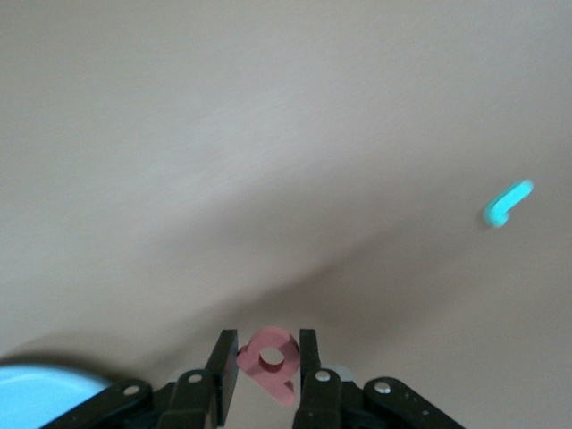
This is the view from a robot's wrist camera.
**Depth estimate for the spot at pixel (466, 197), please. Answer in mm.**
Approx. 230 millimetres.

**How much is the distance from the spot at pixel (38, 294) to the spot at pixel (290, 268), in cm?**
Approx. 16.4 centimetres.

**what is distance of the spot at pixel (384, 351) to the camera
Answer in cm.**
Approx. 23.9 centimetres.

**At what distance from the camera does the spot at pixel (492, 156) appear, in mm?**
Approx. 228 millimetres.

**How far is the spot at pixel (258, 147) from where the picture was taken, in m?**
Approx. 0.219 metres.

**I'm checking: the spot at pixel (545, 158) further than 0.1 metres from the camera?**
Yep.

